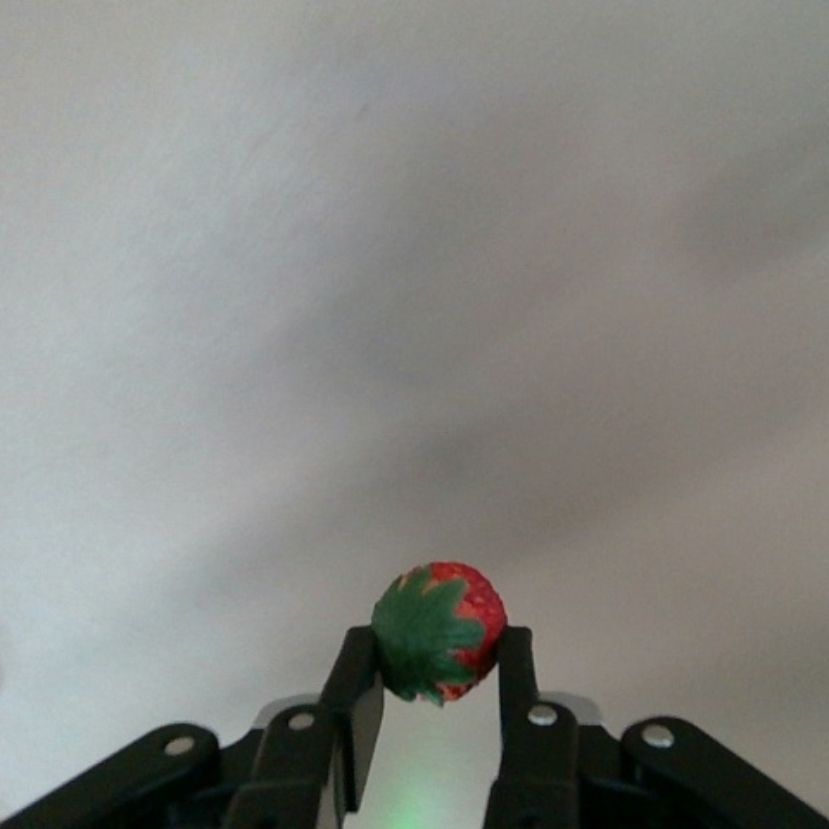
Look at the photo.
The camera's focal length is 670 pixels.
Camera distance of the strawberry? Round it.
Measured from the camera, the strawberry is 6 inches away.
How wide is the strawberry where the fingers would close on it? Round it.
The physical width of the strawberry comes out to 1 inch.
